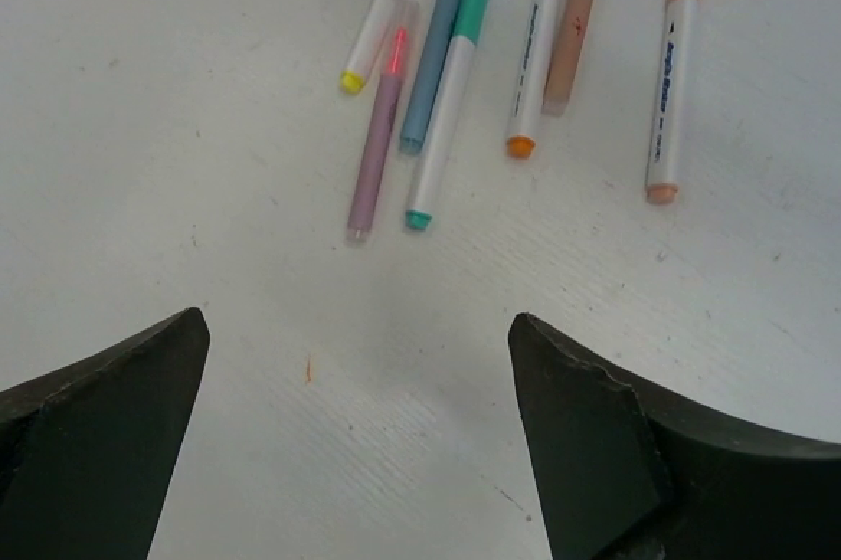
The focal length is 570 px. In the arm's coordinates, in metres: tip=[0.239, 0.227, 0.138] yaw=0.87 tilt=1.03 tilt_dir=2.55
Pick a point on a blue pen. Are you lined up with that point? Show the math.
Blue pen: pixel (432, 53)
Where the gripper would land, going straight down: (413, 331)
Gap right in the image ≈ 0.010 m
Gap up in the image ≈ 0.132 m
Image right, in the arm's axes = (cos(yaw), sin(yaw)) = (cos(0.87), sin(0.87)) = (0.645, 0.764)
Image up, in the arm's axes = (-sin(yaw), cos(yaw)) = (-0.764, 0.645)
Move = gap right × image right + gap up × image up = 0.010 × (0.645, 0.764) + 0.132 × (-0.764, 0.645) = (-0.094, 0.093) m
Target = tip + move = (0.239, 0.227) + (-0.094, 0.093) = (0.145, 0.320) m
Distance to move = √((-0.094)² + 0.093²) = 0.132 m
Lined up (within 0.02 m)? 0.132 ≥ 0.02, so no
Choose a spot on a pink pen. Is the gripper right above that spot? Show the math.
Pink pen: pixel (406, 13)
Where the gripper would land, going straight down: (413, 331)
Gap right in the image ≈ -0.003 m
Gap up in the image ≈ 0.157 m
Image right, in the arm's axes = (cos(yaw), sin(yaw)) = (cos(0.87), sin(0.87)) = (0.645, 0.764)
Image up, in the arm's axes = (-sin(yaw), cos(yaw)) = (-0.764, 0.645)
Move = gap right × image right + gap up × image up = -0.003 × (0.645, 0.764) + 0.157 × (-0.764, 0.645) = (-0.122, 0.099) m
Target = tip + move = (0.239, 0.227) + (-0.122, 0.099) = (0.117, 0.326) m
Distance to move = √((-0.122)² + 0.099²) = 0.157 m
Lined up (within 0.02 m)? 0.157 ≥ 0.02, so no
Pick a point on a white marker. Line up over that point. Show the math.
White marker: pixel (471, 13)
Where the gripper would land, going straight down: (413, 331)
Gap right in the image ≈ 0.030 m
Gap up in the image ≈ 0.149 m
Image right, in the arm's axes = (cos(yaw), sin(yaw)) = (cos(0.87), sin(0.87)) = (0.645, 0.764)
Image up, in the arm's axes = (-sin(yaw), cos(yaw)) = (-0.764, 0.645)
Move = gap right × image right + gap up × image up = 0.030 × (0.645, 0.764) + 0.149 × (-0.764, 0.645) = (-0.094, 0.119) m
Target = tip + move = (0.239, 0.227) + (-0.094, 0.119) = (0.145, 0.346) m
Distance to move = √((-0.094)² + 0.119²) = 0.152 m
Lined up before moving (within 0.02 m)? 0.152 ≥ 0.02, so no
